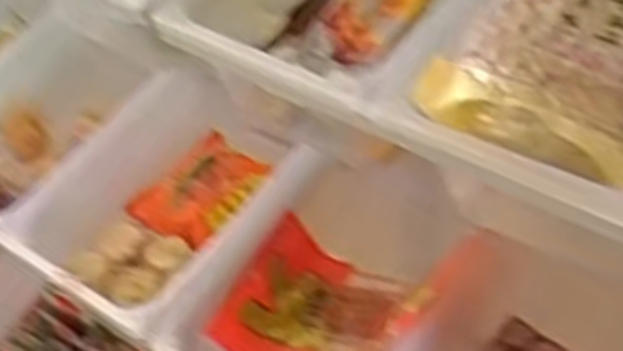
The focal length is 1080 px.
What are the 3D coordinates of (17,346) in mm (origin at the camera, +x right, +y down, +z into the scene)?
(-308, 179, 1130)

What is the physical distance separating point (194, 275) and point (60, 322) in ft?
0.848

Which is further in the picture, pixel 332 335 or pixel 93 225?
pixel 93 225

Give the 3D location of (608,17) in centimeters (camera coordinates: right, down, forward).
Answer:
(18.2, -9.7, 66.4)

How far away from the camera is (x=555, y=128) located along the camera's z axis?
2.016ft

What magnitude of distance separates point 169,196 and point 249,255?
0.145 meters

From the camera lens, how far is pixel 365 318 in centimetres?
101.4

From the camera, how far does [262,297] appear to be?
101.3 cm

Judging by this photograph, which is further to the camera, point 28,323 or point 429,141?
point 28,323

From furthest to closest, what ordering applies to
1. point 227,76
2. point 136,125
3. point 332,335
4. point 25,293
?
point 25,293 > point 136,125 > point 332,335 > point 227,76

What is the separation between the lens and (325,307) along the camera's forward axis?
102.0 centimetres

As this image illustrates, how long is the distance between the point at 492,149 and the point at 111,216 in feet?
1.970

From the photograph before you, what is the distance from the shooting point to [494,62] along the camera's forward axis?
2.114 feet

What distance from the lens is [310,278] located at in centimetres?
104.4

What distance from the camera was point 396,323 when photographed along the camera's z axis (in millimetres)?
907

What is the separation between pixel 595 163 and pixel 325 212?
1.575ft

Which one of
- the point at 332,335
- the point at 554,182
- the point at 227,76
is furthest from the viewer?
the point at 332,335

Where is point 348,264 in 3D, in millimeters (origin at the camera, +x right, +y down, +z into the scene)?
(37, 88, 1094)

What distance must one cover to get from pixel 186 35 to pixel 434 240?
0.408 m

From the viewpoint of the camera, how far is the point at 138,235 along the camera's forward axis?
1.119 m

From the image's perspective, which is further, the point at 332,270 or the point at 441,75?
the point at 332,270

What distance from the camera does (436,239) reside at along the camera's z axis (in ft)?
3.505

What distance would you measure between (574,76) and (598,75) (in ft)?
0.050
